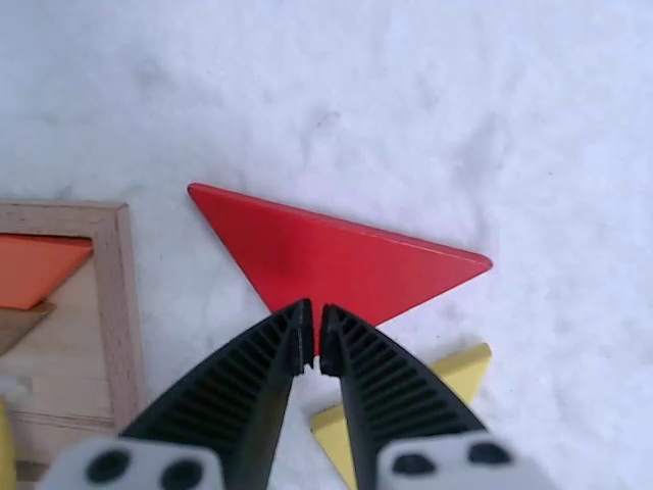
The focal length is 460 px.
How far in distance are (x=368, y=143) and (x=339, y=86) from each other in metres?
0.018

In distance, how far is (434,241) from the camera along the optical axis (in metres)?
0.144

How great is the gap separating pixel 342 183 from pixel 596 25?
0.080m

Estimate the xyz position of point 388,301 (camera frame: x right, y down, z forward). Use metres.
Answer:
(0.016, 0.018, 0.143)

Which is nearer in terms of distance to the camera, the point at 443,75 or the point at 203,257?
the point at 443,75

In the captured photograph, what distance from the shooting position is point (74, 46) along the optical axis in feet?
0.434

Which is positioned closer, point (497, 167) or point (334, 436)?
point (497, 167)

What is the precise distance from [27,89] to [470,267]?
14.3 centimetres

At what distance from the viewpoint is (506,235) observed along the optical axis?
0.467ft

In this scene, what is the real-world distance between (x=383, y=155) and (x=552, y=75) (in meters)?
0.050

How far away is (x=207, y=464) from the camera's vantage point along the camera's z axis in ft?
0.233

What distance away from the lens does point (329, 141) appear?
136 millimetres

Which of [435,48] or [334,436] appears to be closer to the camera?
[435,48]

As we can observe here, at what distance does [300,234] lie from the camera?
0.453ft

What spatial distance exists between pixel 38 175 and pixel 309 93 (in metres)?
0.090

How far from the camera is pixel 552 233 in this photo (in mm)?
141

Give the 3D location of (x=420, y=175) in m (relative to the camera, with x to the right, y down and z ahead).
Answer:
(0.025, -0.021, 0.138)

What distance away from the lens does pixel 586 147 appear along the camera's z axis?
13.2 centimetres

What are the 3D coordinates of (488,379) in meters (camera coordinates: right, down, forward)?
(0.052, 0.046, 0.160)

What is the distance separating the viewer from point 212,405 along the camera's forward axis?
0.088 meters
